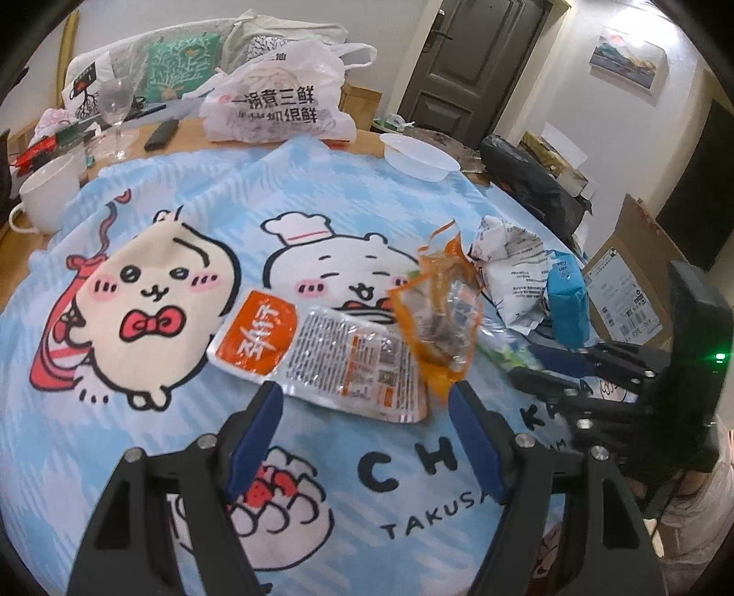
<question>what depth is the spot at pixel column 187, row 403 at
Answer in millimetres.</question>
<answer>I'd say 121 mm.</answer>
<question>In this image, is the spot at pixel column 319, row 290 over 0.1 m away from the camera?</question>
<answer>Yes</answer>
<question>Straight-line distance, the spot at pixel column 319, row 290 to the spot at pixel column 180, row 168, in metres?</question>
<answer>Close to 0.211 m.</answer>
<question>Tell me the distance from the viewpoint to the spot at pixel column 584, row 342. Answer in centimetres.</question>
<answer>I'd estimate 21.6 cm.</answer>
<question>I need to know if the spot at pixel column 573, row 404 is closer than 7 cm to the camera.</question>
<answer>No</answer>
